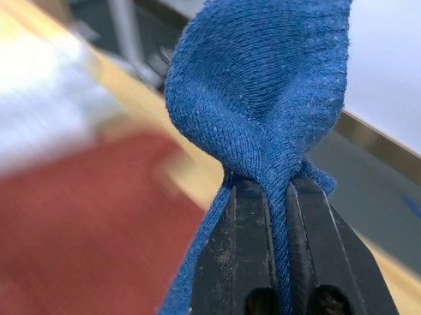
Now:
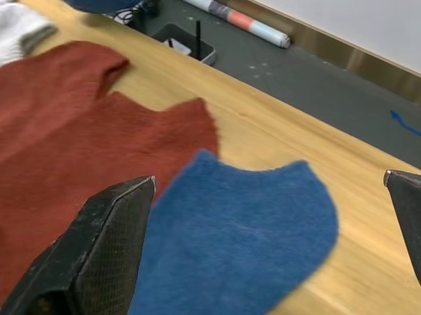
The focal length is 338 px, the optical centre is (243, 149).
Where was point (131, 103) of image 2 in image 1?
[179, 193]
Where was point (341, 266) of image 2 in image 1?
out of view
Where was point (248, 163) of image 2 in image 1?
hidden
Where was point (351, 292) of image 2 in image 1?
out of view
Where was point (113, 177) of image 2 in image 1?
[155, 269]
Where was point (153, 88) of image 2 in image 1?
[199, 178]
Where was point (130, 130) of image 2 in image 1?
[175, 221]
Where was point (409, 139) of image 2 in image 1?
[417, 225]
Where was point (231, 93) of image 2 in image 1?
hidden
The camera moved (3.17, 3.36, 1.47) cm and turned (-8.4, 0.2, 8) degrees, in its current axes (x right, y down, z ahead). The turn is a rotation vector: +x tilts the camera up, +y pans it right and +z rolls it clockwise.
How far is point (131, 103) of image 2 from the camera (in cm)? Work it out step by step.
In image 1: (179, 193)
Lens distortion: small
With the camera's turn undone = (179, 193) rotated by (8.4, -0.2, -8) degrees = (182, 152)
Shift in x = 182 − 131 = 51 px
Pixels from centre = 182 − 243 = -61 px
Depth = (focal length × move right − pixels from centre × move ahead) ÷ shift = (338 × 3.17 − (-61) × 1.47) ÷ 51 = (1071.46 − (-89.67)) ÷ 51 = 1161.13 ÷ 51 = 22.8 cm
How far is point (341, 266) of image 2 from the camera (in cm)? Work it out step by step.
In image 1: out of view, so can't triangulate
Depth by eye ≈ 17.7 cm
